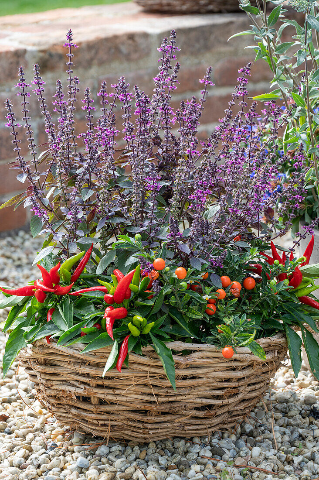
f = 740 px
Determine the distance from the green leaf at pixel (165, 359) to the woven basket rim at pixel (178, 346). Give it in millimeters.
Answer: About 43 mm, straight-line.
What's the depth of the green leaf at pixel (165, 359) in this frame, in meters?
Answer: 1.193 m, roughly.
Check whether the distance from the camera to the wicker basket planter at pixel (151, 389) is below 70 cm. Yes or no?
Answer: no
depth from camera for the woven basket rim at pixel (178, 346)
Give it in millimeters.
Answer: It's 1226 mm away.
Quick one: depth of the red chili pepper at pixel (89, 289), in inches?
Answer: About 49.7 in from the camera.
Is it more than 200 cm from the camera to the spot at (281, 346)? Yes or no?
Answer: no
